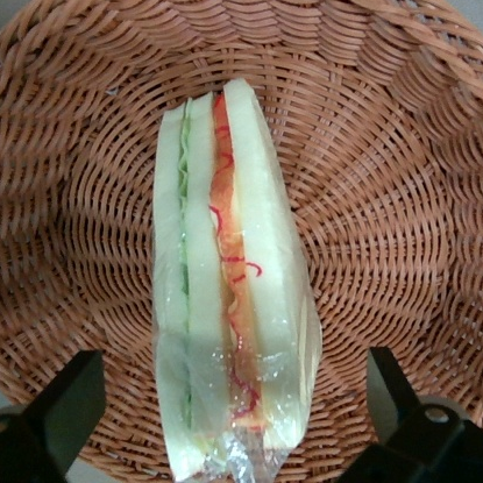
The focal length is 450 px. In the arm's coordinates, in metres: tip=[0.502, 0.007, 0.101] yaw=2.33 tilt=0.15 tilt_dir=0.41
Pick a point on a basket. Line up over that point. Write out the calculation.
Basket: at (432, 215)
Where the gripper would land: (260, 354)
Gap right in the picture ~ 0.081 m
Gap up in the picture ~ 0.024 m
Picture right, in the arm's axes = (cos(yaw), sin(yaw)) = (cos(2.33), sin(2.33)) = (-0.688, 0.725)
Picture up, in the arm's axes = (-sin(yaw), cos(yaw)) = (-0.725, -0.688)
Move = gap right * picture right + gap up * picture up = 0.081 * (-0.688, 0.725) + 0.024 * (-0.725, -0.688) = (-0.073, 0.042) m
Target = tip + move = (0.502, 0.007) + (-0.073, 0.042) = (0.429, 0.049) m
Distance to move = sqrt((-0.073)**2 + 0.042**2) = 0.084 m
Lined up to begin with (within 0.02 m)? 0.084 >= 0.02, so no
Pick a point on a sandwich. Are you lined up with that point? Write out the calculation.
Sandwich: at (227, 297)
Where the gripper would land: (260, 354)
Gap right in the picture ~ -0.011 m
Gap up in the picture ~ 0.023 m
Picture right, in the arm's axes = (cos(yaw), sin(yaw)) = (cos(2.33), sin(2.33)) = (-0.688, 0.725)
Picture up, in the arm's axes = (-sin(yaw), cos(yaw)) = (-0.725, -0.688)
Move = gap right * picture right + gap up * picture up = -0.011 * (-0.688, 0.725) + 0.023 * (-0.725, -0.688) = (-0.009, -0.024) m
Target = tip + move = (0.502, 0.007) + (-0.009, -0.024) = (0.493, -0.017) m
Distance to move = sqrt((-0.009)**2 + (-0.024)**2) = 0.026 m
Lined up (within 0.02 m)? 0.026 >= 0.02, so no
